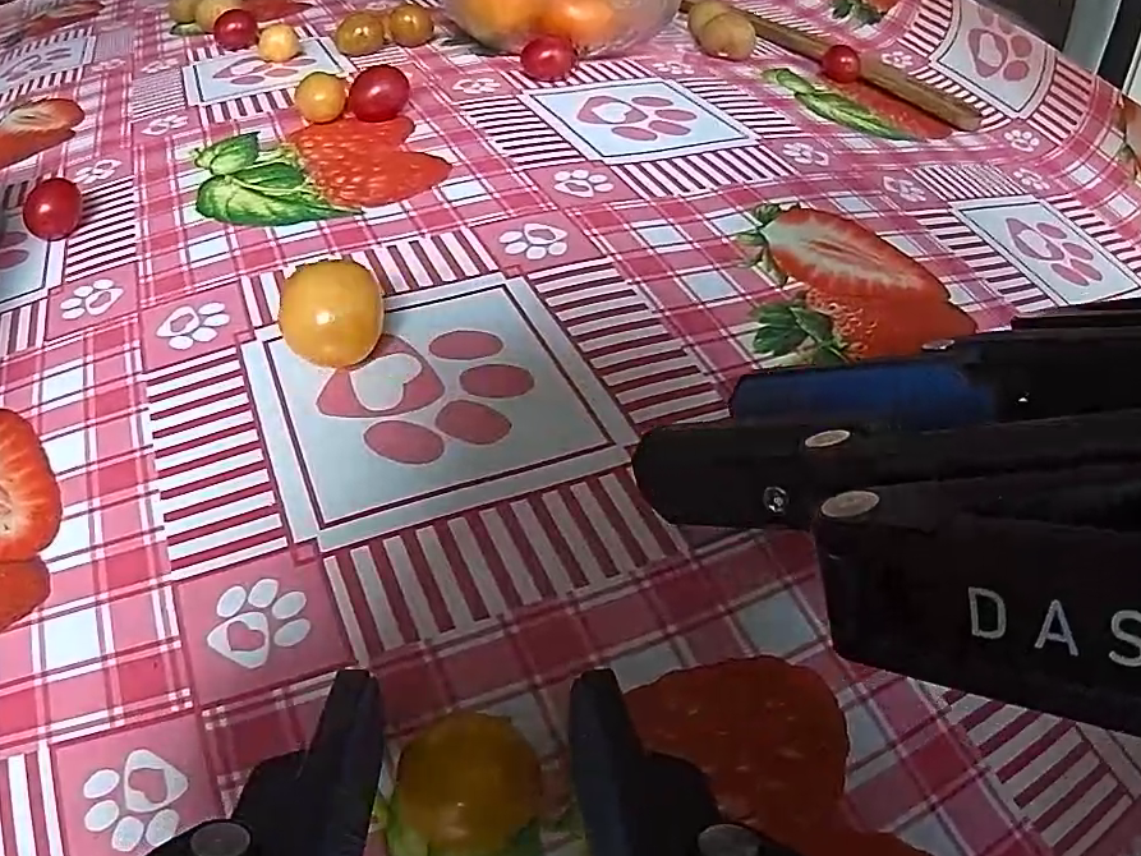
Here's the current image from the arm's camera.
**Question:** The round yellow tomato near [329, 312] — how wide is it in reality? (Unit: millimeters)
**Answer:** ~24 millimeters

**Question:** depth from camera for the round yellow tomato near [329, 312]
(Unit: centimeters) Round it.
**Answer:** ~17 centimeters

